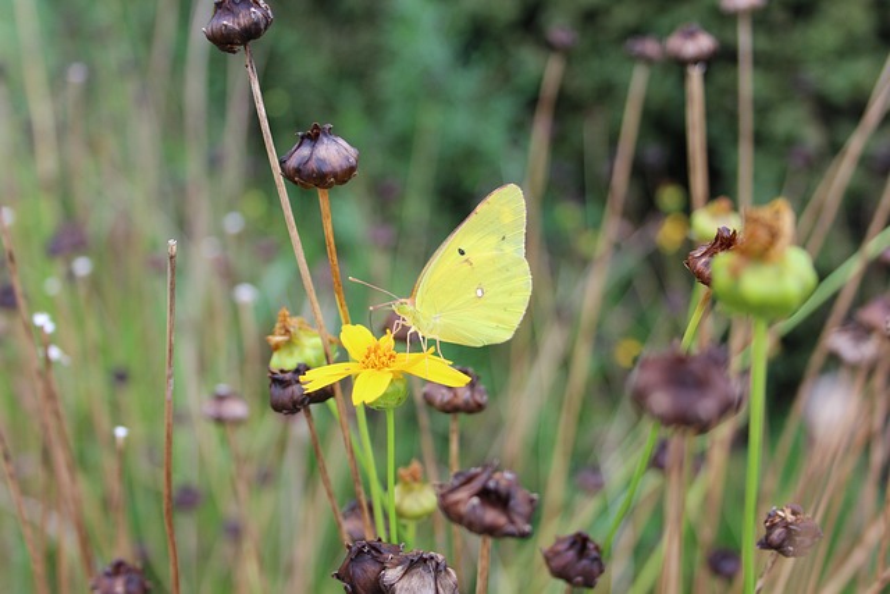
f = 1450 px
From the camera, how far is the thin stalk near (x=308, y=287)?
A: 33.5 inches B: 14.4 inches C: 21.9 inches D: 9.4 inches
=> D
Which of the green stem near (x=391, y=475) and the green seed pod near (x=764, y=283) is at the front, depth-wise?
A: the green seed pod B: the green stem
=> A
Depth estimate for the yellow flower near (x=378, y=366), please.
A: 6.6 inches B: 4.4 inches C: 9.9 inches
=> C
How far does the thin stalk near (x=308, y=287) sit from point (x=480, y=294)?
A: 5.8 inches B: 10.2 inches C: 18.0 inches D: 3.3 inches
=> D
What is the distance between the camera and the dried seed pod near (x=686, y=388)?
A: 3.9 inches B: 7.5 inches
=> B
